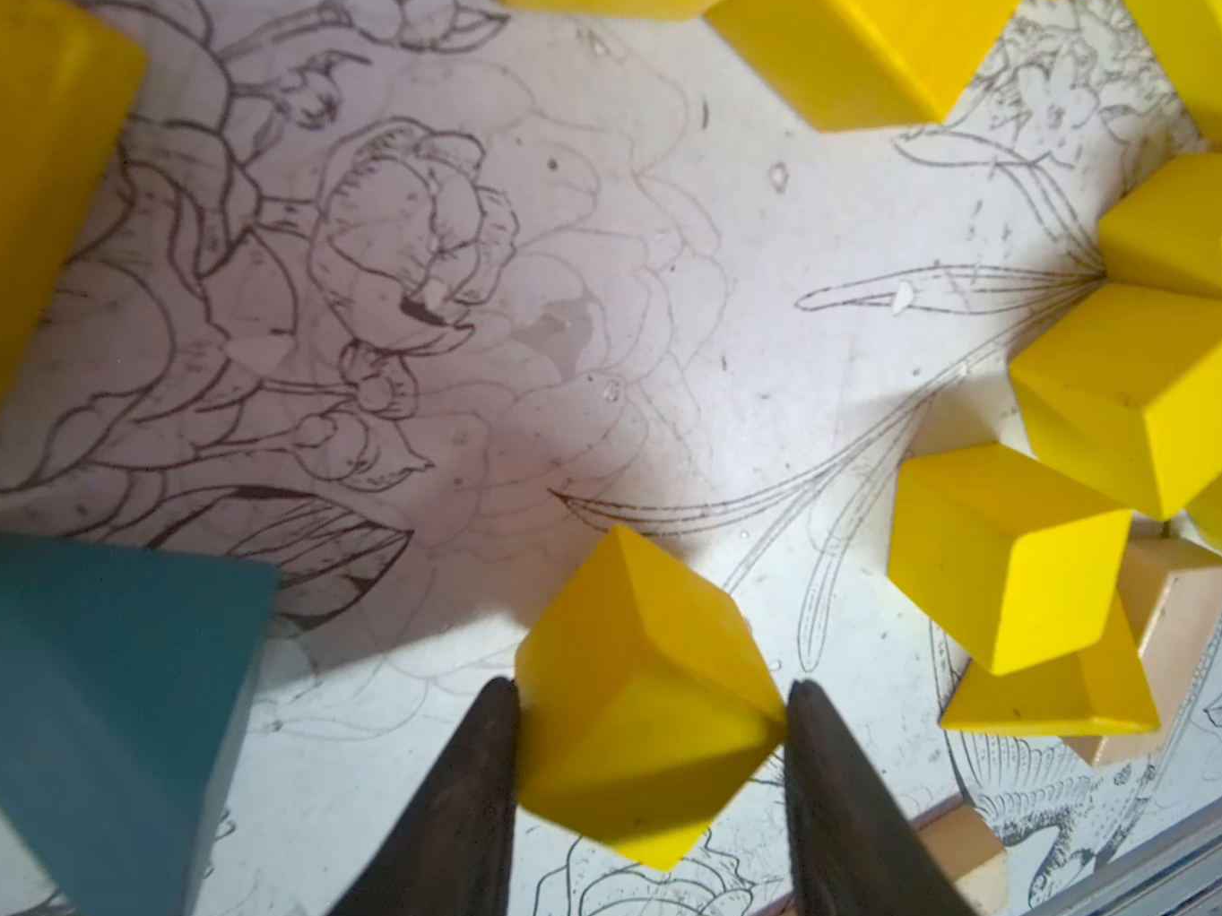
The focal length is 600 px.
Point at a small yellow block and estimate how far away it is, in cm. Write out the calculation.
Position in the image: (1009, 543)
Endpoints: (976, 659), (1025, 456)
Span in pixels = sqrt((1025 - 976)^2 + (659 - 456)^2) = 209 px
True span ≈ 4.0 cm
Depth = focal length * true span / span in pixels = 600 * 4.0 / 209 = 11.5 cm
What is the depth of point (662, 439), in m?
0.113
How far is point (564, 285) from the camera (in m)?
0.099
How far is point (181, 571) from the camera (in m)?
0.088
